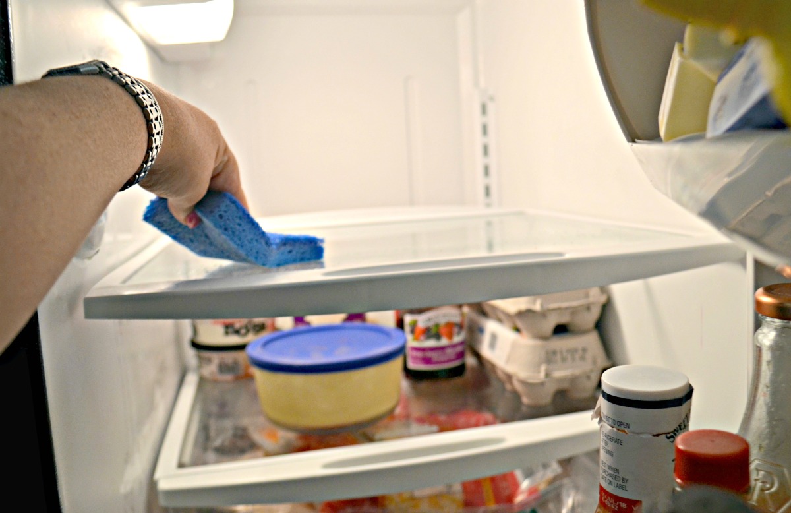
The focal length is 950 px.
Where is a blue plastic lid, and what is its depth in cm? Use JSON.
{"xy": [327, 347], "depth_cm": 96.2}
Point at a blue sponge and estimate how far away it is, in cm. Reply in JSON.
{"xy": [233, 233], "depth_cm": 73.8}
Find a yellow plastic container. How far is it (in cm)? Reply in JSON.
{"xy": [329, 375], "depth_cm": 89.4}
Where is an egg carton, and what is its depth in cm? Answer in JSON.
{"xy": [538, 360], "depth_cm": 94.5}
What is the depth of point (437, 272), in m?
0.692
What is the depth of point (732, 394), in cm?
81.2
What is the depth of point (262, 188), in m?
1.237
